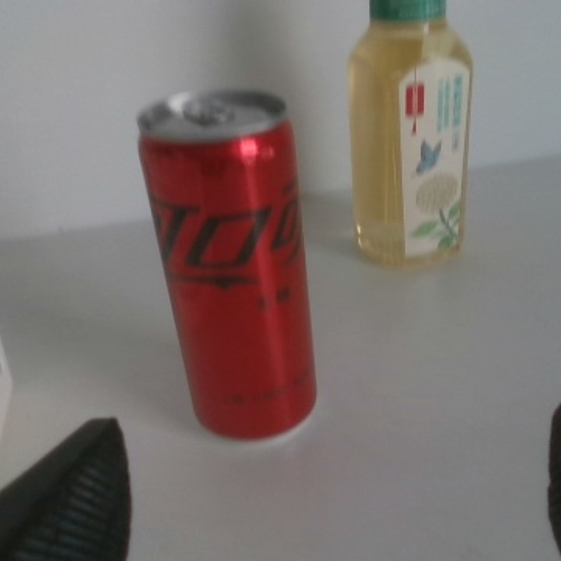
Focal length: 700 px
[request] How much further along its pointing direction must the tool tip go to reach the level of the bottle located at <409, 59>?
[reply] About 28 cm along the axis.
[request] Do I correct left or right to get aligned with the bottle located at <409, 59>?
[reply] Right for the bottle located at <409, 59>.
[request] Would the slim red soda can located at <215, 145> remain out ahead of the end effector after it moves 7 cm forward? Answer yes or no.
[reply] Yes
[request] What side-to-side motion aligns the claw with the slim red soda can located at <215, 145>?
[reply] Best guess: 4 cm left.
